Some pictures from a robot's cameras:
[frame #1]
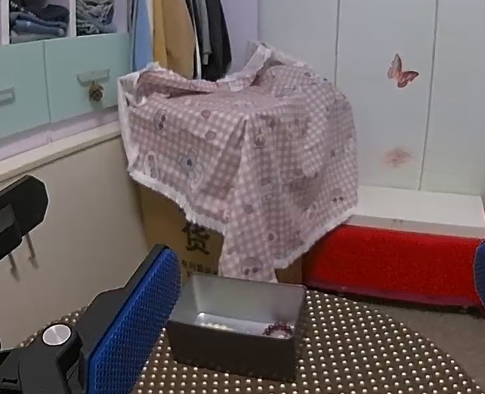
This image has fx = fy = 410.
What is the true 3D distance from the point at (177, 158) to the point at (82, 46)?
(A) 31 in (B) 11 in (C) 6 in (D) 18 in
(D) 18 in
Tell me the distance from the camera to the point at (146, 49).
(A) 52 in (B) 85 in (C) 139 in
(A) 52 in
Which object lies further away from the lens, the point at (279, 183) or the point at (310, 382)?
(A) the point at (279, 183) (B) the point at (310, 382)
(A) the point at (279, 183)
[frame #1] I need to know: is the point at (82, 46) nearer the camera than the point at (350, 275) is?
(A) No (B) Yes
(B) Yes
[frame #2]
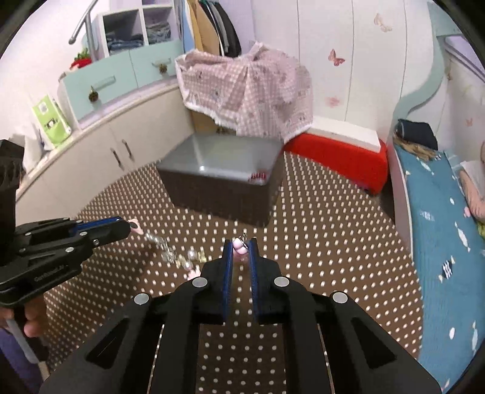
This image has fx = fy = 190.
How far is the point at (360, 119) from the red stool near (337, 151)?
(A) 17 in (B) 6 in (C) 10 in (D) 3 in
(A) 17 in
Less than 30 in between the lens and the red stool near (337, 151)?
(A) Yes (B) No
(B) No
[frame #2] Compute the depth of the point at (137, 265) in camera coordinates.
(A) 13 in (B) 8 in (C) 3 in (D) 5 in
(B) 8 in
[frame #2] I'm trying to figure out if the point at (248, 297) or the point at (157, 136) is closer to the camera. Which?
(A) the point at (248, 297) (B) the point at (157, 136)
(A) the point at (248, 297)
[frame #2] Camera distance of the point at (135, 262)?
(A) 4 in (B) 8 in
(B) 8 in
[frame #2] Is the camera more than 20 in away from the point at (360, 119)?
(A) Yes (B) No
(A) Yes
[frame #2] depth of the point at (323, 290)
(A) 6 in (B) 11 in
(A) 6 in
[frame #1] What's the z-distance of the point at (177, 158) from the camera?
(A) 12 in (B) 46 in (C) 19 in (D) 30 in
(B) 46 in
